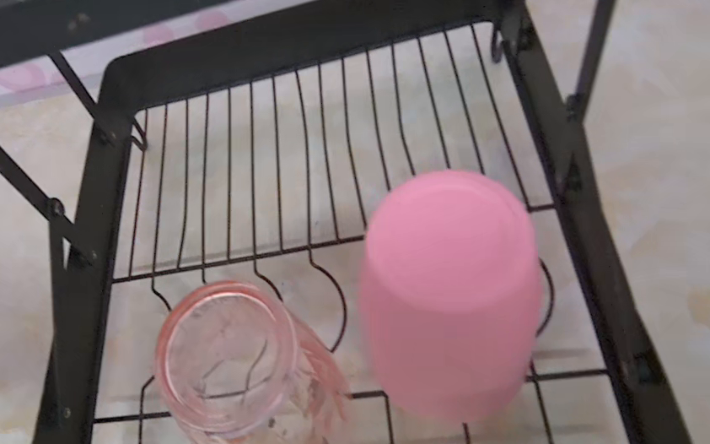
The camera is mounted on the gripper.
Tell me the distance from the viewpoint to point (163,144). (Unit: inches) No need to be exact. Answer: 17 in
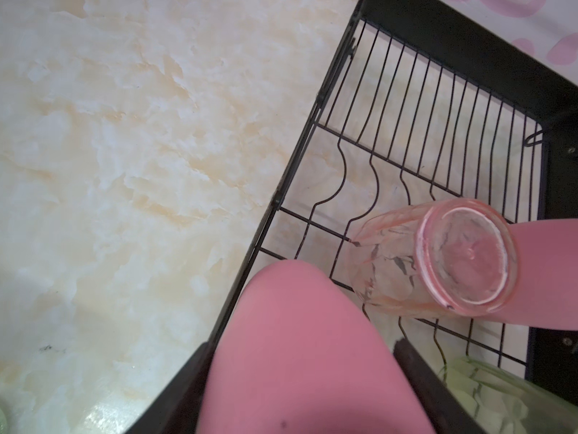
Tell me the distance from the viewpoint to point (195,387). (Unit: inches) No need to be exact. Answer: 3 in
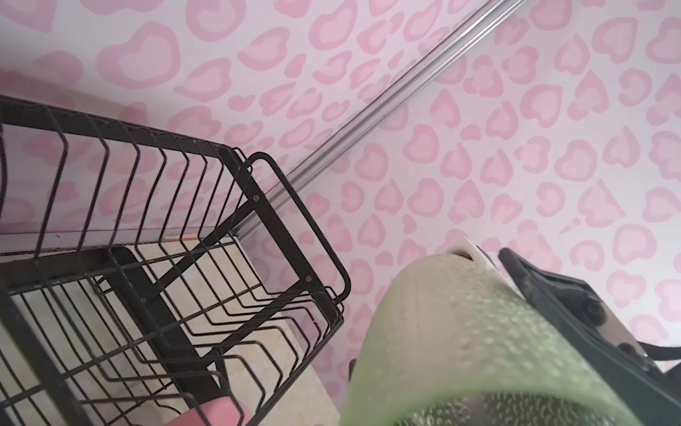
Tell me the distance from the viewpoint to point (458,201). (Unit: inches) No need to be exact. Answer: 27 in
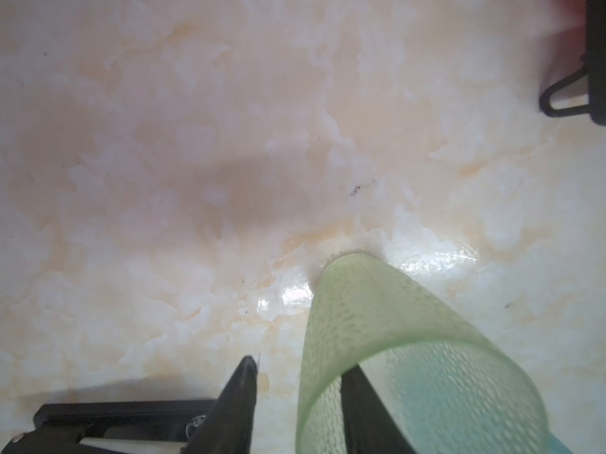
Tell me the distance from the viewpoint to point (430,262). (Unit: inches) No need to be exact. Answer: 7 in
